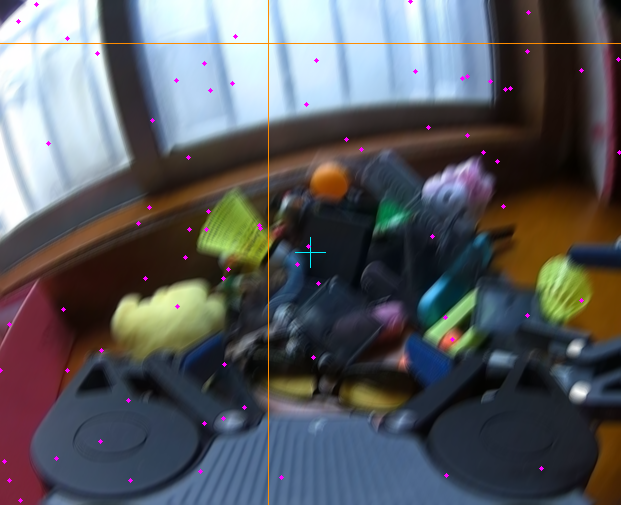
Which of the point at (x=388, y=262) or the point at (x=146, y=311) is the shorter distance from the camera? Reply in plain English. Looks like the point at (x=146, y=311).
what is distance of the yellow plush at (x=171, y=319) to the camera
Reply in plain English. 196 millimetres.
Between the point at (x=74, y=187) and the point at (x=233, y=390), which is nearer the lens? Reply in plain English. I'd say the point at (x=233, y=390).
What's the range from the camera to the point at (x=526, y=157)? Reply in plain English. Depth: 424 millimetres.
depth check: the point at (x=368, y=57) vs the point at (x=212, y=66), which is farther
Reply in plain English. My answer is the point at (x=368, y=57).
